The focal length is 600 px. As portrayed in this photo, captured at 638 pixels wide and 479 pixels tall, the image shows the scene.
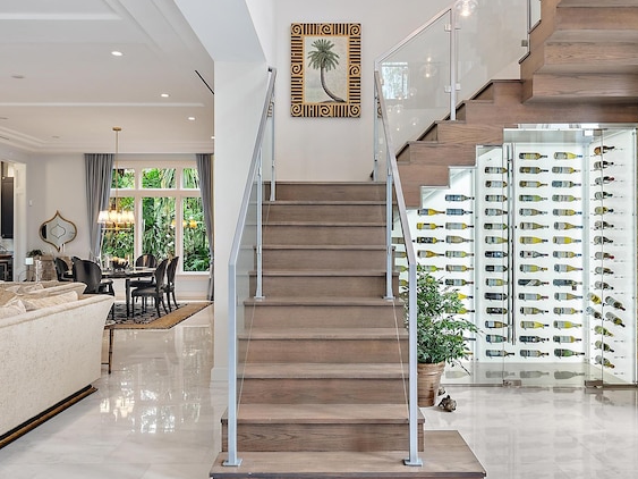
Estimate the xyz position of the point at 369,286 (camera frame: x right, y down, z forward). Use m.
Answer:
(0.38, 0.35, 4.46)

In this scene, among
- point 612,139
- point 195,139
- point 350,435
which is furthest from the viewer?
point 195,139

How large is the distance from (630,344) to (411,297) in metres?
3.16

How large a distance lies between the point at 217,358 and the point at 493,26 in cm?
381

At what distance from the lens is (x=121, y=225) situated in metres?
12.5

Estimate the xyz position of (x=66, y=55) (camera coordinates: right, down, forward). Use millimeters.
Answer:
(-2602, -1897, 6245)

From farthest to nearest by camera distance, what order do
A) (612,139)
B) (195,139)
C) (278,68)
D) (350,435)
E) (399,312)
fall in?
1. (195,139)
2. (278,68)
3. (612,139)
4. (399,312)
5. (350,435)

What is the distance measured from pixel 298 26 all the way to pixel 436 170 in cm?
263

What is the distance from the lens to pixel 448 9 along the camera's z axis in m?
5.24

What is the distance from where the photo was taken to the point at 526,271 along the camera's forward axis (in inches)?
220

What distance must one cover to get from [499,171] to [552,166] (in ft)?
1.74

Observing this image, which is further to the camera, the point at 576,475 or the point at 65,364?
the point at 65,364

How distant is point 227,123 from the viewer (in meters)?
5.51

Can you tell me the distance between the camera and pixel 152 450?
12.2ft

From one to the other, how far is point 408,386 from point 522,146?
3076 millimetres

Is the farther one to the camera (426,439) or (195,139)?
(195,139)

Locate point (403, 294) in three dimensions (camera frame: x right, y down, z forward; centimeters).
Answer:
(67, 43, 471)

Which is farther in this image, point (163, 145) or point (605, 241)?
point (163, 145)

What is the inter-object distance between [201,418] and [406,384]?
169cm

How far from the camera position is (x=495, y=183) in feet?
18.1

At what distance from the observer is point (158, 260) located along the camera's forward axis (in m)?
12.4

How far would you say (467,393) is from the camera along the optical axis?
16.8 feet

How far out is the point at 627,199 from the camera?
5287mm
